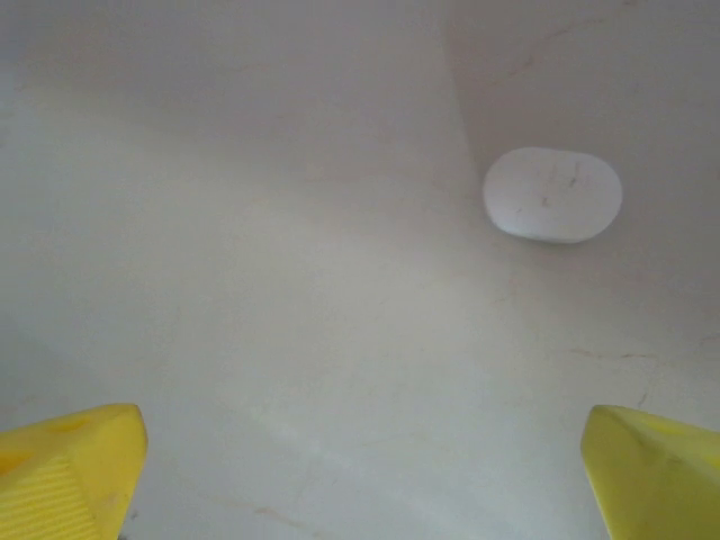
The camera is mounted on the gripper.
the pale table at (282,225) depth estimate:
26 cm
the spot at pixel (56,209)/the spot at pixel (235,401) farther from lens:
the spot at pixel (56,209)
sensor-to-spot at pixel (19,421) distance:
31 cm
camera range to the spot at pixel (333,263):
25 cm
